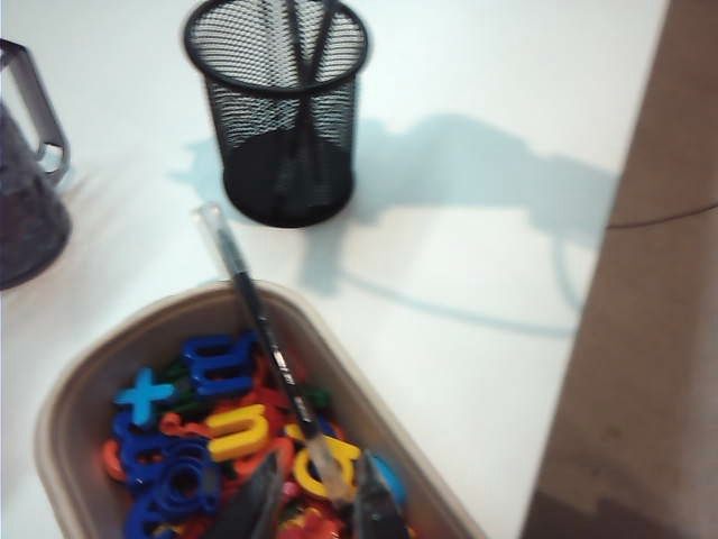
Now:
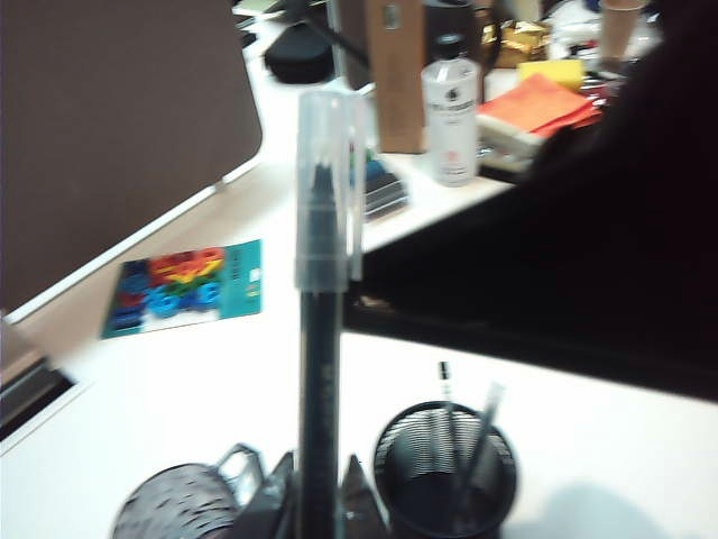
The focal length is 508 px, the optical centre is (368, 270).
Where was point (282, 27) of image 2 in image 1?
out of view
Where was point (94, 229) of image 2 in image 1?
out of view
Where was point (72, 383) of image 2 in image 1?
out of view
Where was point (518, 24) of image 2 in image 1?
out of view
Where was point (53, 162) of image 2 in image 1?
out of view
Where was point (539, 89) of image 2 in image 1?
out of view
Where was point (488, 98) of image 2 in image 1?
out of view
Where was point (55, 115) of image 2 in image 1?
out of view
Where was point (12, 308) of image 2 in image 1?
out of view
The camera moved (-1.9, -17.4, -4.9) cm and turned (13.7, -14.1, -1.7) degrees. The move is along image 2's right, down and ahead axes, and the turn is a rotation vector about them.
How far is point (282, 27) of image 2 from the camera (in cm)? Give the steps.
In image 1: out of view, so can't triangulate
Depth by eye ≈ 126.5 cm
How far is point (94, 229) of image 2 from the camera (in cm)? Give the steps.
In image 1: out of view, so can't triangulate
Depth by eye ≈ 61.5 cm
